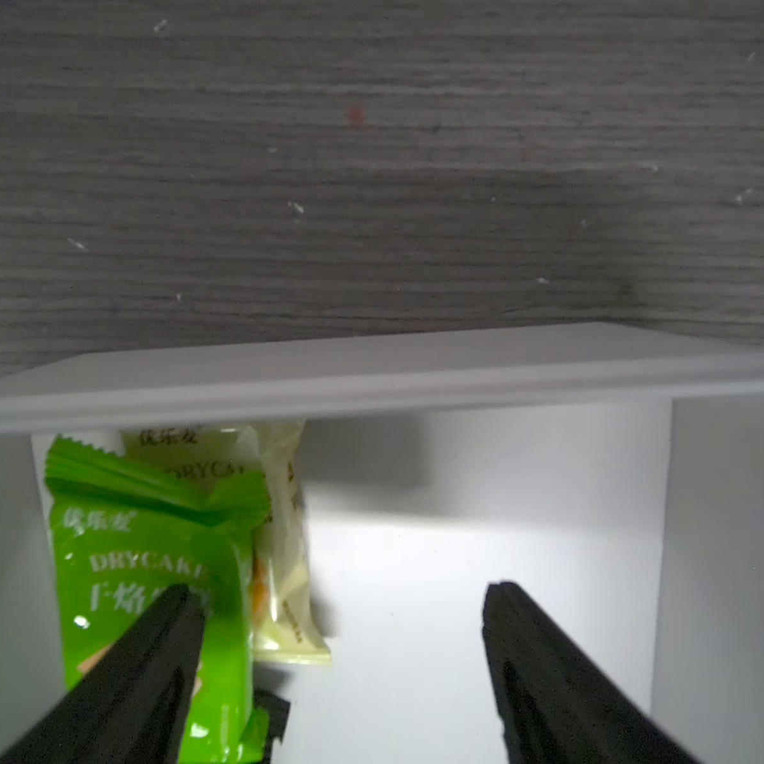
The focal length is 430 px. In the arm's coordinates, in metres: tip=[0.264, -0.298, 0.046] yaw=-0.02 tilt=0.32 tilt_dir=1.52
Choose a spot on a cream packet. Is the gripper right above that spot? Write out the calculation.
Cream packet: pixel (282, 582)
Spot straight below the gripper: (327, 537)
Error right in the picture ≈ -0.012 m
Error up in the picture ≈ -0.004 m
Picture right, in the arm's axes = (cos(yaw), sin(yaw)) = (cos(-0.02), sin(-0.02)) = (1.000, -0.020)
Picture up, in the arm's axes = (-sin(yaw), cos(yaw)) = (0.020, 1.000)
Move = error right × picture right + error up × picture up = -0.012 × (1.000, -0.020) + (-0.004) × (0.020, 1.000) = (-0.012, -0.004) m
New position = tip + move = (0.264, -0.298) + (-0.012, -0.004) = (0.252, -0.302) m
Distance to move = √((-0.012)² + (-0.004)²) = 0.013 m
Lined up (within 0.02 m)? 0.013 < 0.02, so yes
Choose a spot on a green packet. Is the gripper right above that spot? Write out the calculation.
Green packet: pixel (148, 562)
Spot straight below the gripper: (327, 537)
Error right in the picture ≈ -0.039 m
Error up in the picture ≈ 0.011 m (measured in the arm's xy plane; from this camera angle, the point appears below the landing spot)
Picture right, in the arm's axes = (cos(yaw), sin(yaw)) = (cos(-0.02), sin(-0.02)) = (1.000, -0.020)
Picture up, in the arm's axes = (-sin(yaw), cos(yaw)) = (0.020, 1.000)
Move = error right × picture right + error up × picture up = -0.039 × (1.000, -0.020) + 0.011 × (0.020, 1.000) = (-0.039, 0.012) m
New position = tip + move = (0.264, -0.298) + (-0.039, 0.012) = (0.225, -0.286) m
Distance to move = √((-0.039)² + 0.012²) = 0.041 m
Lined up (within 0.02 m)? 0.041 ≥ 0.02, so no
